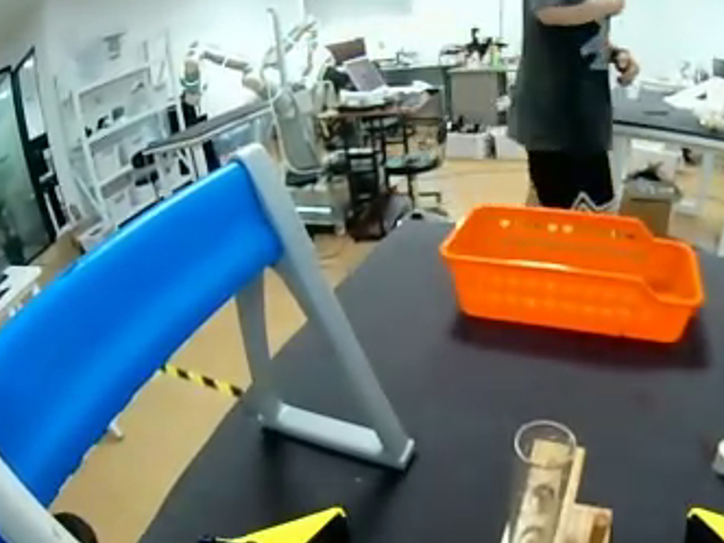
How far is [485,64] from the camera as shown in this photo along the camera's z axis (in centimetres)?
380.2

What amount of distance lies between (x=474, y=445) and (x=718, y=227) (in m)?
2.731

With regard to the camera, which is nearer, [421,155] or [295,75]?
[421,155]

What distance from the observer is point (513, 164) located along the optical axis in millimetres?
3420

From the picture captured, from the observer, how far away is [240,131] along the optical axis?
5157 millimetres

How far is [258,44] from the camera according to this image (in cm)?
531.6

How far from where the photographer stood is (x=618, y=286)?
1.354 ft

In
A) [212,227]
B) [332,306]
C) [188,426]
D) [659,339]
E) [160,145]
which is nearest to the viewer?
[212,227]

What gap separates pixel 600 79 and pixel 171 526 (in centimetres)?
127.8

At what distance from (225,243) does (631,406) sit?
0.375 meters

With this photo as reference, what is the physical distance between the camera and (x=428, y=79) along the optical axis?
16.185 feet

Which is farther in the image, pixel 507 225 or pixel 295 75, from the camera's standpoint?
pixel 295 75

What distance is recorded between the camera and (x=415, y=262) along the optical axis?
2.242 ft

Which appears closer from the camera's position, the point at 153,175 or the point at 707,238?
the point at 707,238

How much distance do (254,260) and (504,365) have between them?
295 mm

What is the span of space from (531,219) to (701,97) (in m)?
1.985

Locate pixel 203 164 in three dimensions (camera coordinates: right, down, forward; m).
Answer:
(-1.117, -0.740, 3.007)

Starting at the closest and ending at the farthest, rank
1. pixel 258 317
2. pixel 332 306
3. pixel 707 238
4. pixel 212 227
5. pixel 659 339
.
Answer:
pixel 212 227 → pixel 332 306 → pixel 258 317 → pixel 659 339 → pixel 707 238

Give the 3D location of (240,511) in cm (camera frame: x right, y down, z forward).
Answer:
(-12.2, 20.3, 36.9)

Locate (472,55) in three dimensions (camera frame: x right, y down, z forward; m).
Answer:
(0.867, -2.036, 3.918)

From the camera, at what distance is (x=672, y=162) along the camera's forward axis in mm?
2290

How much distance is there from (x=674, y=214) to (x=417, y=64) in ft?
11.565

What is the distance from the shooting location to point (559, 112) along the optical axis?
1.082 meters
